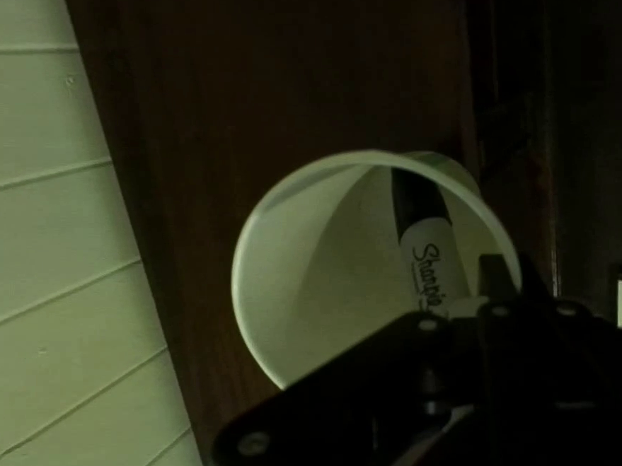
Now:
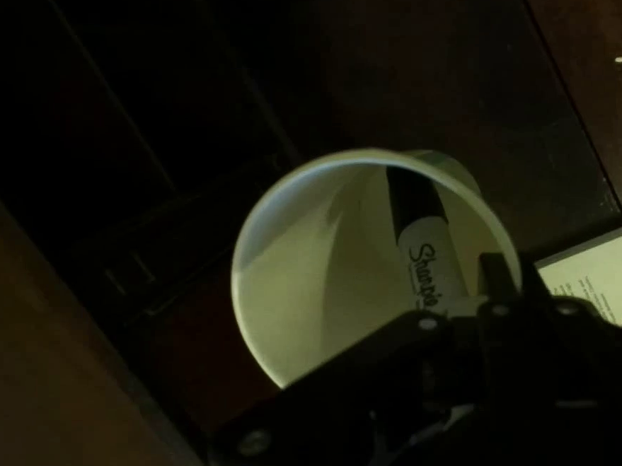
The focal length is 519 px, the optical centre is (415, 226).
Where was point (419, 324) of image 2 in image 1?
on the gripper
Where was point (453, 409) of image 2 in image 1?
on the gripper
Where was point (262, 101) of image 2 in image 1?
[548, 41]
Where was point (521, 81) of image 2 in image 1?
out of view
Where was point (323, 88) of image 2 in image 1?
[609, 52]
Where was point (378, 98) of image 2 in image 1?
out of view
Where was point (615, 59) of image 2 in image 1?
out of view
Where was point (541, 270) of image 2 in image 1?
out of view
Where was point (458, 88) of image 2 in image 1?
out of view
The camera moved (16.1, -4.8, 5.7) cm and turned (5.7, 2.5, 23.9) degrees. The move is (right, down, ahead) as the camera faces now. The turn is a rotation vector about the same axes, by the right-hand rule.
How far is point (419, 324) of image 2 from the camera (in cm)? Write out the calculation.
Same point in image 1: it moves with the camera, so can't triangulate
Depth ≈ 11.9 cm
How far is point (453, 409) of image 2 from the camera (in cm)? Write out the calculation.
Same point in image 1: it moves with the camera, so can't triangulate
Depth ≈ 12.4 cm
